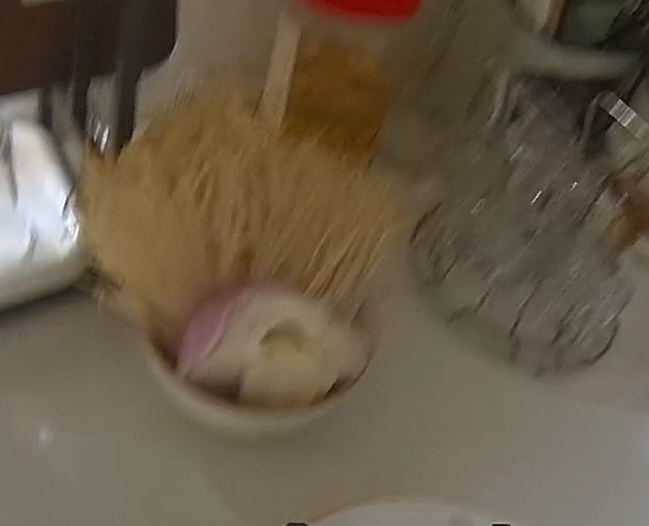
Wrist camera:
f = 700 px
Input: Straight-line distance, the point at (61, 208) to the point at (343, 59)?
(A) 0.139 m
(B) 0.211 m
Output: B
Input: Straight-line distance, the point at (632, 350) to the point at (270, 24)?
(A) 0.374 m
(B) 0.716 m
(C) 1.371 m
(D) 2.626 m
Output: A
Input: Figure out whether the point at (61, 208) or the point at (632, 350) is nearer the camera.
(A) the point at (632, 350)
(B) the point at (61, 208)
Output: B
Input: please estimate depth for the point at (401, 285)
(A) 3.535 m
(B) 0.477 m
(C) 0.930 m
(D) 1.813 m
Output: B
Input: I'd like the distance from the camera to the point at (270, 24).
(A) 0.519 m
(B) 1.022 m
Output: A
